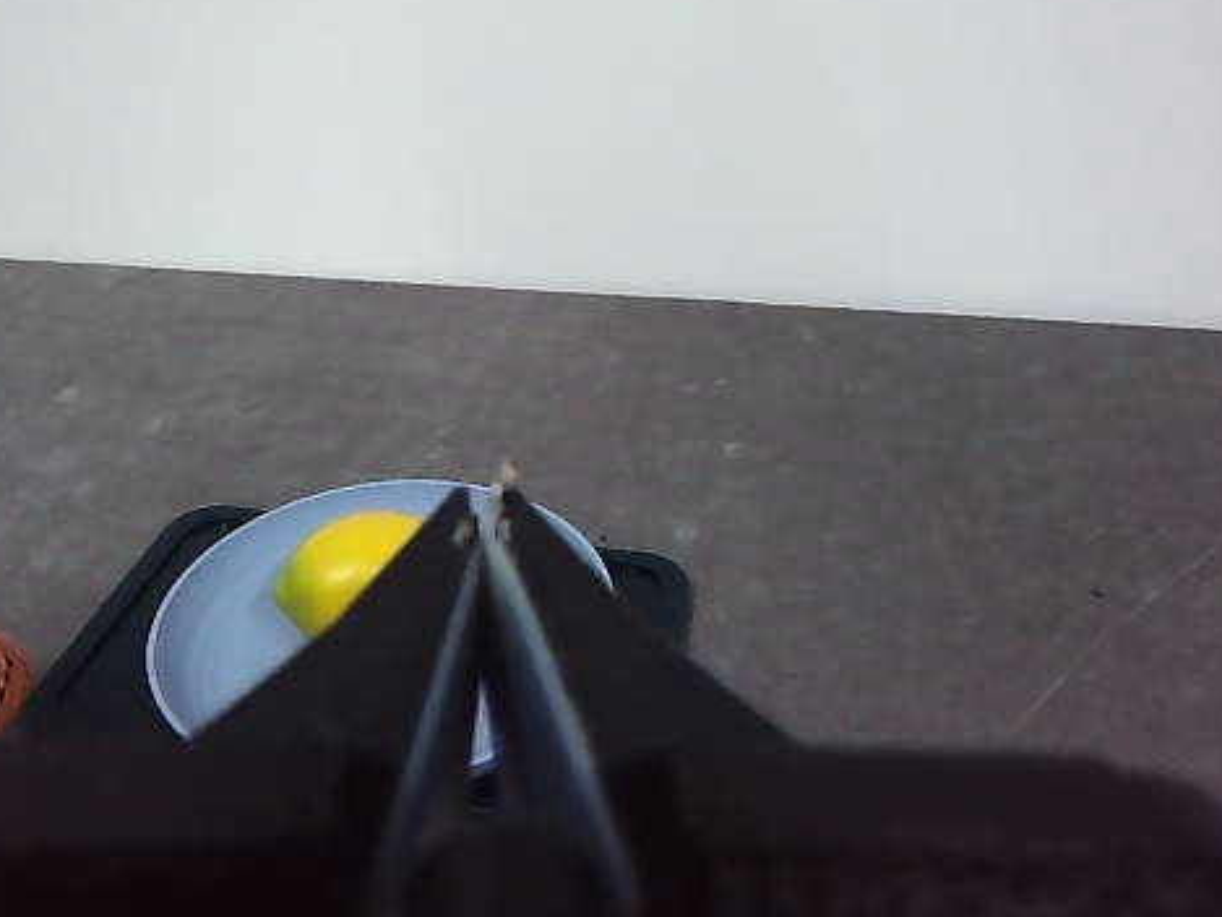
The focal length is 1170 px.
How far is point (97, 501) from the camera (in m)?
0.641
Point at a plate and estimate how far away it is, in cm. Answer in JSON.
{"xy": [222, 634], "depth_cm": 51.7}
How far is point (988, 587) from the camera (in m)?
0.537
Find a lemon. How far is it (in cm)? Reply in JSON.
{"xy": [345, 553], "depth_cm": 48.7}
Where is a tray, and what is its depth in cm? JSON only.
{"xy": [89, 696], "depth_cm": 50.3}
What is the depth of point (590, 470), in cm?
64.1
